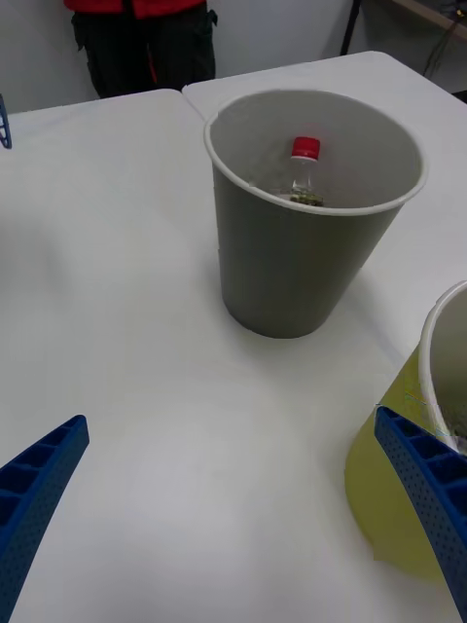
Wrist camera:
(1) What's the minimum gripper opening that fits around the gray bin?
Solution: 7.5 in
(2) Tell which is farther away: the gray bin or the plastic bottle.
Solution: the plastic bottle
